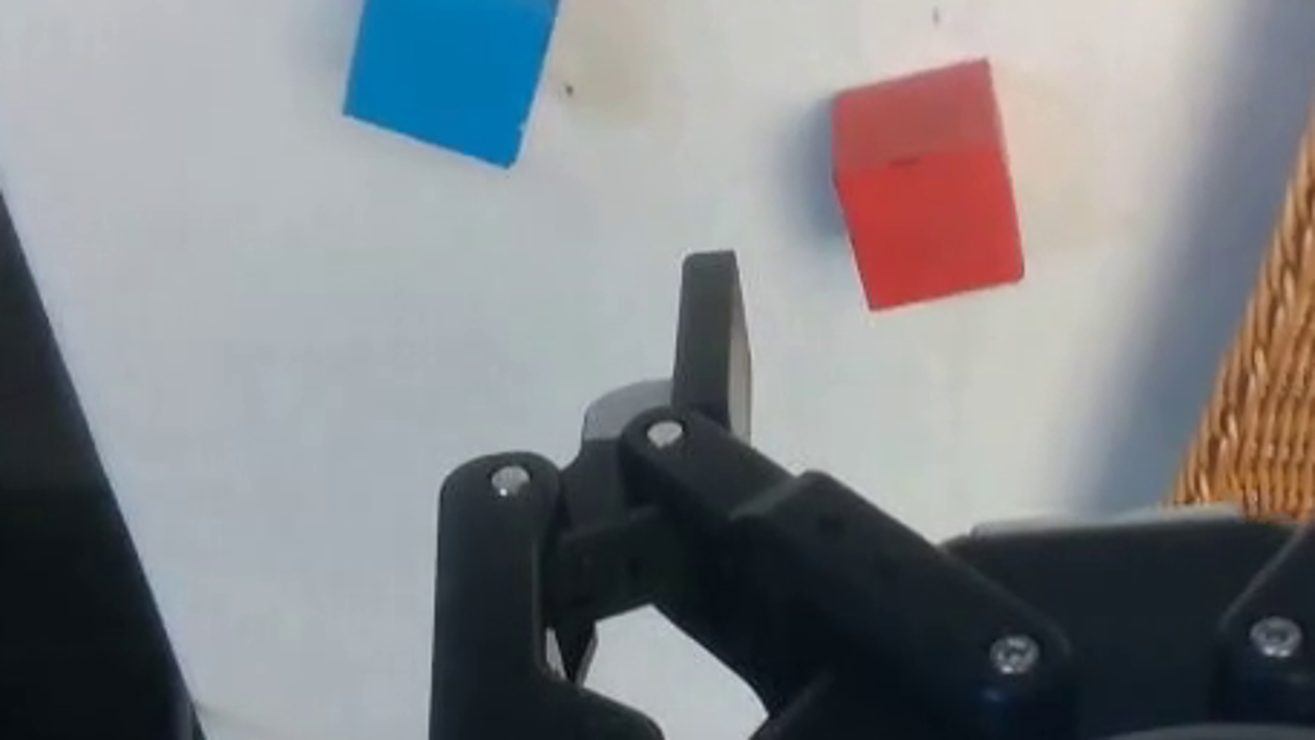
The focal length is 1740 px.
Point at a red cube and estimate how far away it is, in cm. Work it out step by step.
Position in the image: (919, 139)
Opposite edges: (903, 78), (947, 295)
Apparent span = sqrt((947 - 903)**2 + (295 - 78)**2) = 221 px
Physical span ~ 6.7 cm
Depth = focal length * physical span / apparent span = 1740 * 6.7 / 221 = 52.8 cm
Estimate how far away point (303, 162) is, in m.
0.553
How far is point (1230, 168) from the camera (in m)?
0.553
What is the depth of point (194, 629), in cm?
68.3
